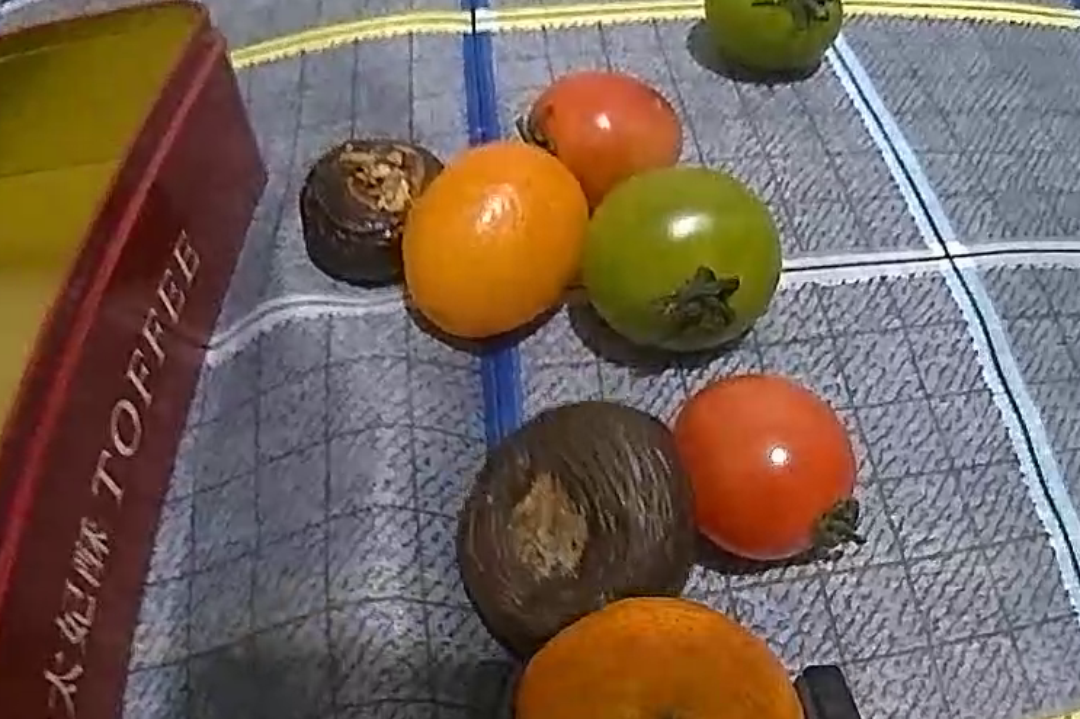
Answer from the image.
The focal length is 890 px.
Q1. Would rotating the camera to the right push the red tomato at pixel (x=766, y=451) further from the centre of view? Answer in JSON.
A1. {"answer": "no"}

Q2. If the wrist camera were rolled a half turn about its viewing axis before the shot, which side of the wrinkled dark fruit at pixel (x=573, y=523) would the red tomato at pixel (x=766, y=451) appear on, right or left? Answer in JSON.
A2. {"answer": "left"}

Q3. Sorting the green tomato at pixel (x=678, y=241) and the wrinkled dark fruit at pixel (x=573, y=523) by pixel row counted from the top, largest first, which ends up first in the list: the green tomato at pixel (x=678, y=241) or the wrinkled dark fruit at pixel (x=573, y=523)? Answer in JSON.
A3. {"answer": "the wrinkled dark fruit"}

